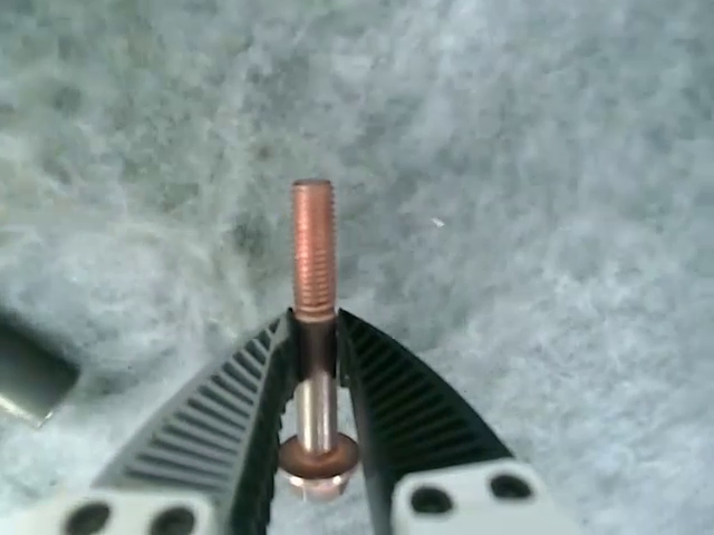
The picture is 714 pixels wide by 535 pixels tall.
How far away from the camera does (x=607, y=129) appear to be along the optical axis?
0.108m

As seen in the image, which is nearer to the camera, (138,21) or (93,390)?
(138,21)

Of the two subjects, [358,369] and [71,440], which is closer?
[358,369]

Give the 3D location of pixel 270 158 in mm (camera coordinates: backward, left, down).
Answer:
(-109, 17, -23)

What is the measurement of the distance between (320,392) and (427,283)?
37mm

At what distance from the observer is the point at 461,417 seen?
8.9cm

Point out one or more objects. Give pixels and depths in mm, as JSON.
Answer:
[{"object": "copper bolt", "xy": [314, 262], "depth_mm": 107}]

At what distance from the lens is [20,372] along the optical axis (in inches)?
5.01

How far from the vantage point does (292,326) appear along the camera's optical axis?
114 mm

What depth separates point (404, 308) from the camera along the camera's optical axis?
0.416 ft

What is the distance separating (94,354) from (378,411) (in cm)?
8.3

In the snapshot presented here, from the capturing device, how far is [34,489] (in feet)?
0.515

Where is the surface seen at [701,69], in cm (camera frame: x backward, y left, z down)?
(-10.3, -7.2, -4.0)

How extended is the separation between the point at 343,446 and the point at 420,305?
3.9 centimetres

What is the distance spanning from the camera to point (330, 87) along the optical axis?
102mm

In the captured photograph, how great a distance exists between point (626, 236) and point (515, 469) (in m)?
0.070

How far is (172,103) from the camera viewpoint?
10.2 centimetres
